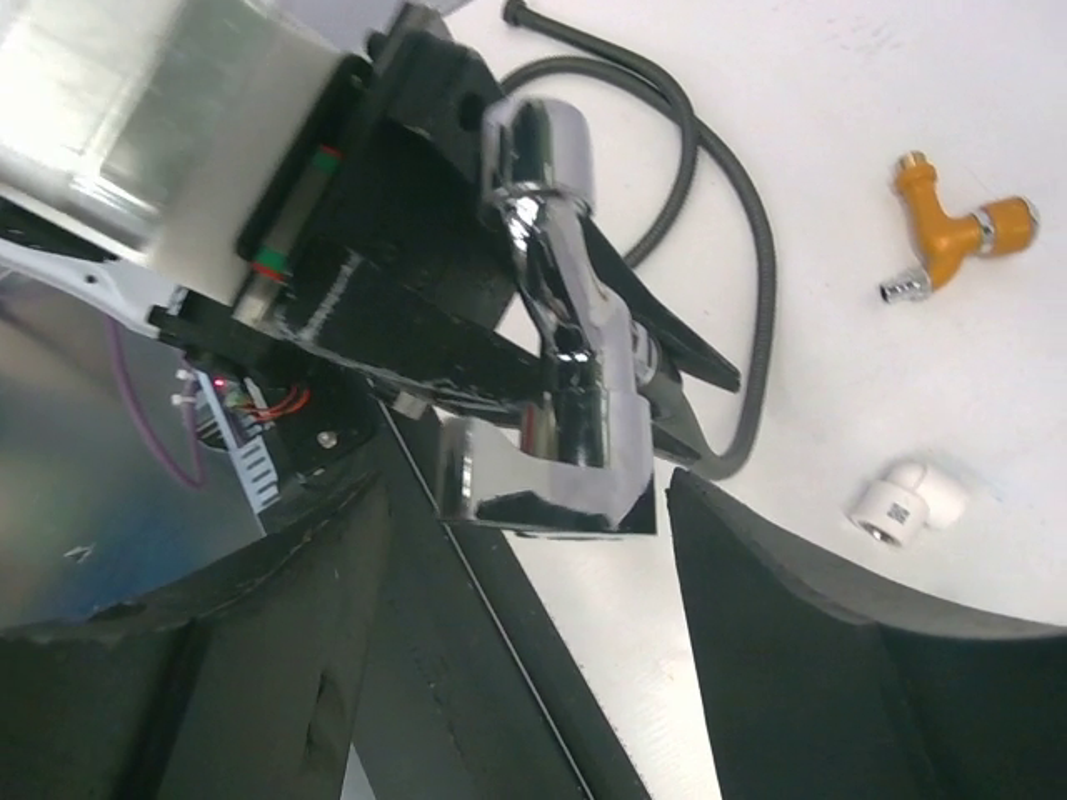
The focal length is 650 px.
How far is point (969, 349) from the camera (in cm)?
45.6
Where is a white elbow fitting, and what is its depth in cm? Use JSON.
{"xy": [917, 495], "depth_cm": 40.9}
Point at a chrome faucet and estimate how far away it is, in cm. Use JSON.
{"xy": [576, 475], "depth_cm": 12.1}
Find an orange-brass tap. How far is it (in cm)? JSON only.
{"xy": [1002, 229], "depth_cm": 44.2}
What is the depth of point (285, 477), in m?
0.515
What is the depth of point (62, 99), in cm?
7.6
